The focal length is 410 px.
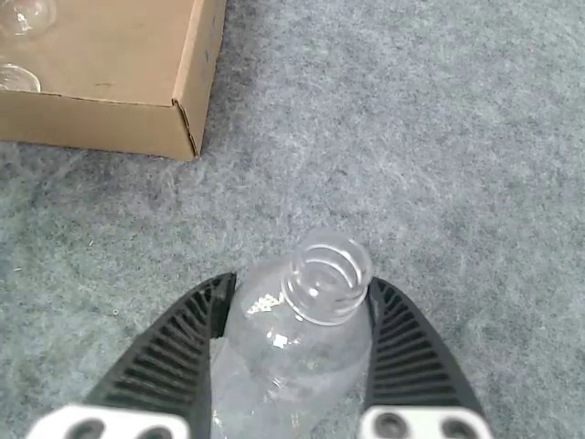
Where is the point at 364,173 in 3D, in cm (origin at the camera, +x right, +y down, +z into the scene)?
(4.0, -2.4, 22.1)

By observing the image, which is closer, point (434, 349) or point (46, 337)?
point (434, 349)

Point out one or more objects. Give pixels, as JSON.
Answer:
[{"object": "clear plastic bottle", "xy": [306, 334]}]

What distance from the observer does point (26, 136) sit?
20.6 centimetres

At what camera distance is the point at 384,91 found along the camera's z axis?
23.8 cm

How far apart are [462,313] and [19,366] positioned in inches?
8.02

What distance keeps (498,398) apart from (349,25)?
0.217 metres

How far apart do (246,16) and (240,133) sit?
0.078 meters

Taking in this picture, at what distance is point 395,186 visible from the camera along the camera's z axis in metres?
0.220

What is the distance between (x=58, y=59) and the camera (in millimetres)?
229

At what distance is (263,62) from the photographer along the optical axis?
238mm

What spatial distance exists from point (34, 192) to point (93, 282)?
57 mm

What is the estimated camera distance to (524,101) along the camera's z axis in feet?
0.798

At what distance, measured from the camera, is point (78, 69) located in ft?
0.751

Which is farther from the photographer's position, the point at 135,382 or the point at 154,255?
the point at 154,255

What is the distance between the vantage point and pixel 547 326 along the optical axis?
204 mm

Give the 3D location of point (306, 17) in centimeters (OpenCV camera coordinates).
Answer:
(1.1, -12.0, 25.0)
